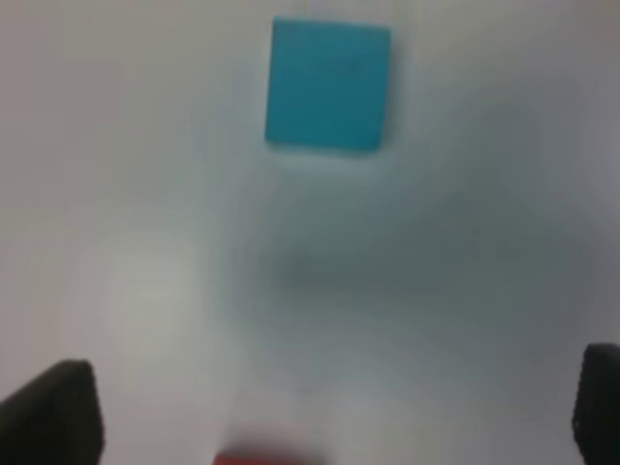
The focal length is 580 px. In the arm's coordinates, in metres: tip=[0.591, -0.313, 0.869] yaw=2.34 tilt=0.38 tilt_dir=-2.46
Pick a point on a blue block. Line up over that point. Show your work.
Blue block: at (336, 67)
Spot straight below the gripper: (309, 308)
Gap right in the image ~ 0.010 m
Gap up in the image ~ 0.089 m
Image right, in the arm's axes = (cos(yaw), sin(yaw)) = (cos(2.34), sin(2.34)) = (-0.696, 0.718)
Image up, in the arm's axes = (-sin(yaw), cos(yaw)) = (-0.718, -0.696)
Move = gap right * image right + gap up * image up = 0.010 * (-0.696, 0.718) + 0.089 * (-0.718, -0.696) = (-0.071, -0.055) m
New position = tip + move = (0.591, -0.313) + (-0.071, -0.055) = (0.520, -0.368) m
Distance to move = sqrt((-0.071)**2 + (-0.055)**2) = 0.090 m
Lined up before moving (within 0.02 m)? 0.090 >= 0.02, so no
